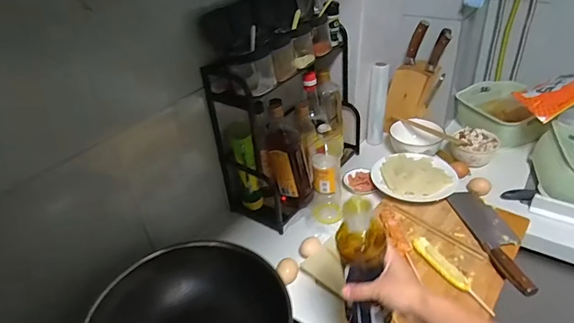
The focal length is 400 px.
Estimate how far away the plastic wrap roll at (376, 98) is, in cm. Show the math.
Edges: (381, 62), (373, 145)
Actual size ≈ 23.9 cm
Apparent size = √((381 - 373)² + (145 - 62)²) = 83 px
Distance = focal length · actual size / apparent size = 400 · 23.9 / 83 = 115.2 cm
